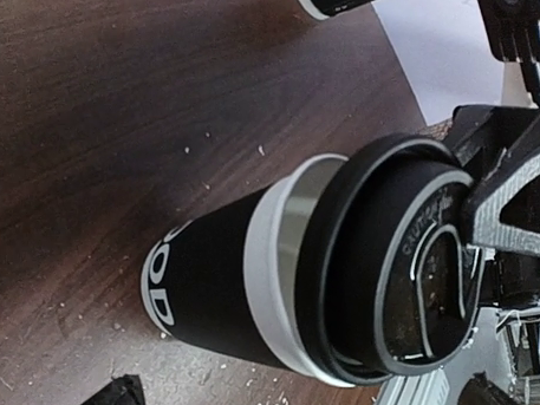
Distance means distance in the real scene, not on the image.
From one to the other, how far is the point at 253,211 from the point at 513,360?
1.005 m

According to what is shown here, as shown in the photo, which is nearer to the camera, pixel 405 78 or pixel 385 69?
pixel 385 69

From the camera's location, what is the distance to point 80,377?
16.0cm

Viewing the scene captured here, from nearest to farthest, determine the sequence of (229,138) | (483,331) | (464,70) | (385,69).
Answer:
(229,138)
(385,69)
(464,70)
(483,331)

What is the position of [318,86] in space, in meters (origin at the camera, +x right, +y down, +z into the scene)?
(0.046, -0.111, 0.368)

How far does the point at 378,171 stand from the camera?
0.114 metres

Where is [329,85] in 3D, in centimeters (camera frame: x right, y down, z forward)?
(5.8, -11.7, 38.2)

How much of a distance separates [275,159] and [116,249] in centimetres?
14.6

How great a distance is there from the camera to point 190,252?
0.160 metres

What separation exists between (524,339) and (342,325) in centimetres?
122.5

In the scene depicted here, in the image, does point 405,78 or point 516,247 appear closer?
point 516,247

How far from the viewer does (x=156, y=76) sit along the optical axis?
0.230m

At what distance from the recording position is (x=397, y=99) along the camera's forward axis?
1.702 feet

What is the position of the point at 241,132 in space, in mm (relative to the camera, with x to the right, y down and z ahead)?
(-20, -49, 276)

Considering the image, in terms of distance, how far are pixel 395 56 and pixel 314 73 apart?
263mm

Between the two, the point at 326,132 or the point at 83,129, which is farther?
the point at 326,132

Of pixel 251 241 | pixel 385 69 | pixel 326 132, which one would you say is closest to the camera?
pixel 251 241

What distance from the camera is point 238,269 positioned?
0.131 m

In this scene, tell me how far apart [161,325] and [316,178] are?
11.9cm

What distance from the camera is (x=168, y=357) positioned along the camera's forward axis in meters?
0.197

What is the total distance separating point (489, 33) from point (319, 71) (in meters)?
0.231

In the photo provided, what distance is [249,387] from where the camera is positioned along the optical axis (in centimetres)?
23.1

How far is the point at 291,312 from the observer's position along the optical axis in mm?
112
